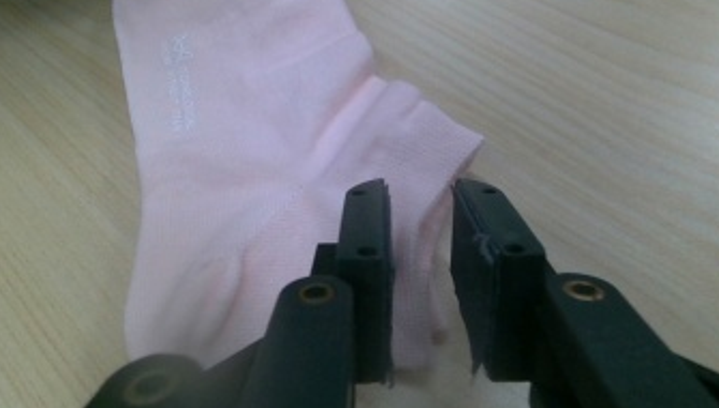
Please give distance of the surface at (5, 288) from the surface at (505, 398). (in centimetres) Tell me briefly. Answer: Going straight from the surface at (5, 288) to the surface at (505, 398) covers 13.3 centimetres.
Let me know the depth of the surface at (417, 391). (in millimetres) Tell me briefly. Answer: Relative to the camera, the surface at (417, 391) sits at a depth of 109 millimetres.
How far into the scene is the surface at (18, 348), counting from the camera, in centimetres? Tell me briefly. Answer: The distance from the camera to the surface at (18, 348) is 12.1 centimetres.
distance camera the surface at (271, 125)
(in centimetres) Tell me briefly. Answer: The range from the camera to the surface at (271, 125) is 13.5 centimetres.
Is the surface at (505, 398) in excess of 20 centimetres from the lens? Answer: no
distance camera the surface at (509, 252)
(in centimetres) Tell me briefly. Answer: The distance between the lens and the surface at (509, 252) is 7.3 centimetres.
